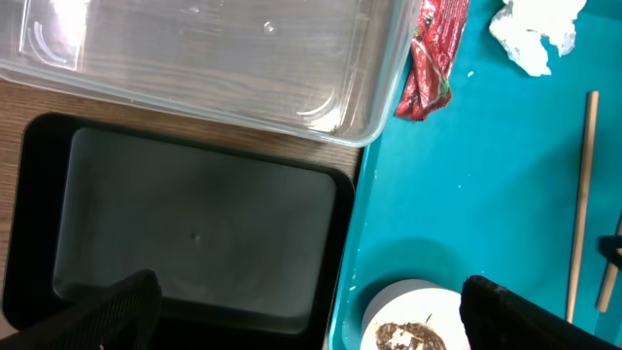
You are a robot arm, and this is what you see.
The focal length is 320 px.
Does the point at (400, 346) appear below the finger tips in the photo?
Yes.

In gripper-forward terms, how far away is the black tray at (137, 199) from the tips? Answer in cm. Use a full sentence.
Only counting the approach direction, the black tray at (137, 199) is forward of the fingertip plane by 18.7 cm.

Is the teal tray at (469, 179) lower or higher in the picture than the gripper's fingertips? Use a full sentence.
The teal tray at (469, 179) is higher in the picture.

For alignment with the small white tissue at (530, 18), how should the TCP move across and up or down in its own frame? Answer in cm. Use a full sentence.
In the tool frame, pointing the fingers straight at the small white tissue at (530, 18) calls for a shift of 18.9 cm to the right and 7.5 cm up.

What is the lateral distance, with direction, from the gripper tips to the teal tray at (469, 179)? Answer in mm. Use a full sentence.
To line the gripper up with the teal tray at (469, 179), it needs to move 157 mm to the right.

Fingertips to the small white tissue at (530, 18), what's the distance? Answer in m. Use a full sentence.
From the fingertips, the distance to the small white tissue at (530, 18) comes to 0.308 m.

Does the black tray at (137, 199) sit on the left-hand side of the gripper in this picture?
Yes

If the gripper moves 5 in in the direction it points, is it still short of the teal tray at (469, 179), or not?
Yes

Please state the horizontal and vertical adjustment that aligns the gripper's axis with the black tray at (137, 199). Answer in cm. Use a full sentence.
The alignment correction needed for the black tray at (137, 199) in the end effector's frame is 16.5 cm to the left and 8.0 cm down.

